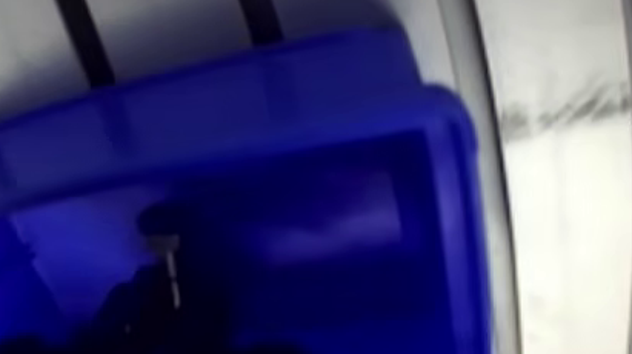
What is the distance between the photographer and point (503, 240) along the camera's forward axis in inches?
6.97

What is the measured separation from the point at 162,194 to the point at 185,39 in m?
0.047

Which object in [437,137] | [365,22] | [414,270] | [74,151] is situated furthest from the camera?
[414,270]

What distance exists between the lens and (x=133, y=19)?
0.503 feet

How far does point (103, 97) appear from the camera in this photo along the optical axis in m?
0.145

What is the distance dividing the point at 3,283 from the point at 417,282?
0.137 meters

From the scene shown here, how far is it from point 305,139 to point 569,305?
0.454ft

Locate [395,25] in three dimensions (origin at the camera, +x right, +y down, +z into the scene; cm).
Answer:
(2.1, -3.9, 14.9)

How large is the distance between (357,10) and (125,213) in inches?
3.68

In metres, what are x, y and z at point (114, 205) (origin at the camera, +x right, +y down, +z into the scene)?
(-0.063, 0.008, 0.177)

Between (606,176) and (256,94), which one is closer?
(256,94)

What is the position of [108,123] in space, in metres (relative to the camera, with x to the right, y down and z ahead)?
(-0.043, -0.012, 0.117)

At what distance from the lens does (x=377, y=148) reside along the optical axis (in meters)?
0.159

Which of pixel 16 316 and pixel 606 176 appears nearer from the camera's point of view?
pixel 606 176

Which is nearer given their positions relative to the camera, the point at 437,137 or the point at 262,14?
the point at 437,137

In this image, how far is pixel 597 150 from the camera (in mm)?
157

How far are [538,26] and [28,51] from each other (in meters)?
0.144

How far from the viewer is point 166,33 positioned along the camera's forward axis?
0.507ft

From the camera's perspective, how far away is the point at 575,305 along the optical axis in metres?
0.180

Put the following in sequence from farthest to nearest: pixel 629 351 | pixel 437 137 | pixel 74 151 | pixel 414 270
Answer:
pixel 629 351
pixel 414 270
pixel 74 151
pixel 437 137

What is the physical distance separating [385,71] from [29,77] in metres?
0.112

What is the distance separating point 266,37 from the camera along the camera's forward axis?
0.516 ft

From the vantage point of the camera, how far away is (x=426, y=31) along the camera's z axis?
14.9 centimetres
